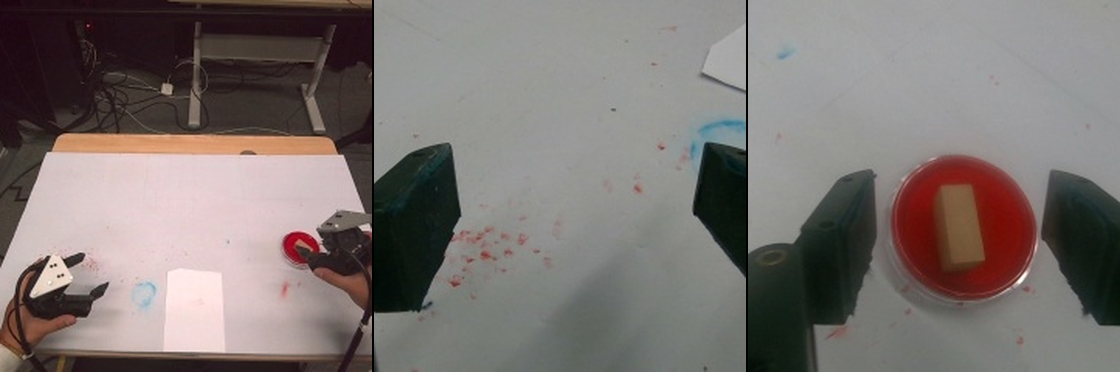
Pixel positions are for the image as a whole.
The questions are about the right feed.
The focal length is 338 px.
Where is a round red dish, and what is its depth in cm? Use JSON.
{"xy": [1001, 225], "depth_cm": 17.5}
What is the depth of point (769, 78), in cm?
20.1
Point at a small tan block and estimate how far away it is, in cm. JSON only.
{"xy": [959, 228], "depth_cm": 14.7}
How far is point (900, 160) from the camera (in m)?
0.20
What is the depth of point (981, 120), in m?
0.22
